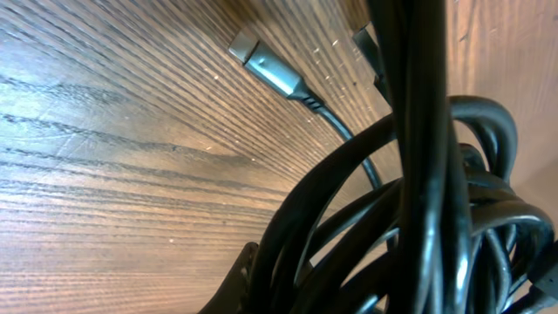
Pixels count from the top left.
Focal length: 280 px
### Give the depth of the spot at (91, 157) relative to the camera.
approx. 123 mm

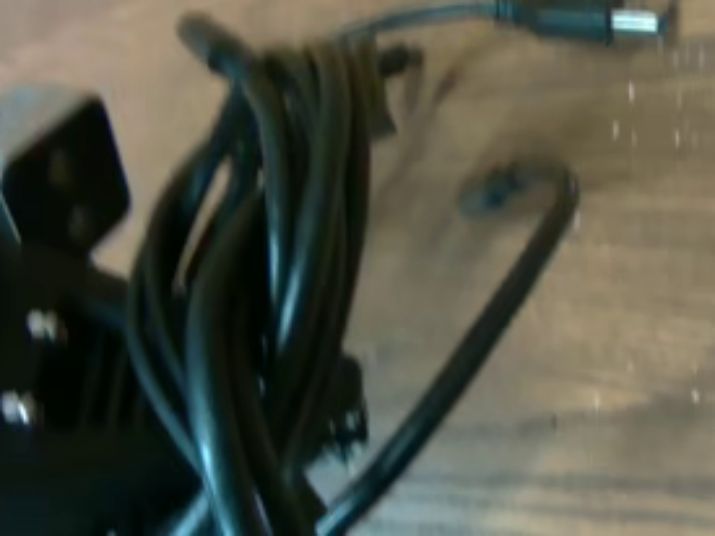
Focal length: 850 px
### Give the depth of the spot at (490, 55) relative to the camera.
approx. 259 mm

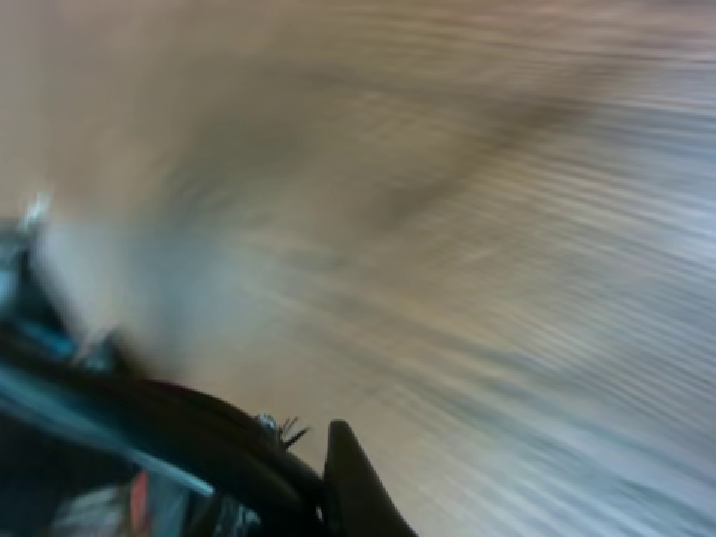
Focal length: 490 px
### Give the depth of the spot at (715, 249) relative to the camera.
approx. 142 mm

